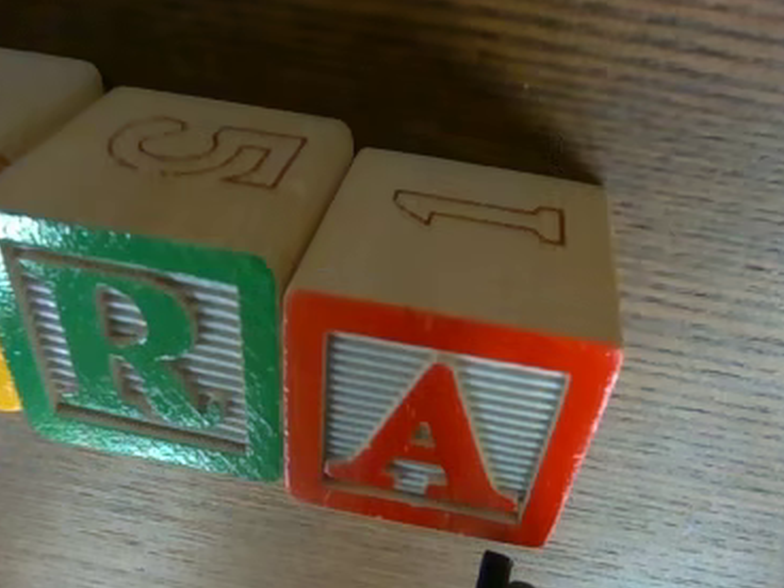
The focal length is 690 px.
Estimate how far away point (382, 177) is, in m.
0.070
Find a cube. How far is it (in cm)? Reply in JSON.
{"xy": [452, 305], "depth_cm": 5.5}
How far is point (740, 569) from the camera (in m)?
0.122
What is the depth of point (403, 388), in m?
0.060
